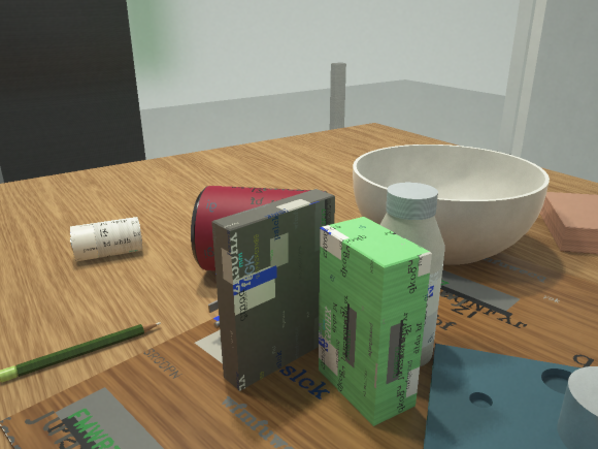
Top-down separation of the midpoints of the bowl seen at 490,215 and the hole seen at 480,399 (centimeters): 23.5 centimetres
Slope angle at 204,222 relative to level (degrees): 59°
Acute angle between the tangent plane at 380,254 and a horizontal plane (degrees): 0°
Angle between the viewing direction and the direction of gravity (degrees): 67°
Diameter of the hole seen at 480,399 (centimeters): 1.3 centimetres
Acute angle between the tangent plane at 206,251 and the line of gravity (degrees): 7°
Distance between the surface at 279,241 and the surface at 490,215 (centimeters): 19.7 centimetres
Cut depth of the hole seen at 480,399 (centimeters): 0.5 centimetres
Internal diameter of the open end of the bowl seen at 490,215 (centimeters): 16.8 centimetres
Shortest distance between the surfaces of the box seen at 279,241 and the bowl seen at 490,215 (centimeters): 11.0 centimetres
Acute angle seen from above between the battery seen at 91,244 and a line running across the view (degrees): 22°
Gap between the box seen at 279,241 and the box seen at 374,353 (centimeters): 1.8 centimetres
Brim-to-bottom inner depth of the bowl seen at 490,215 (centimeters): 7.0 centimetres
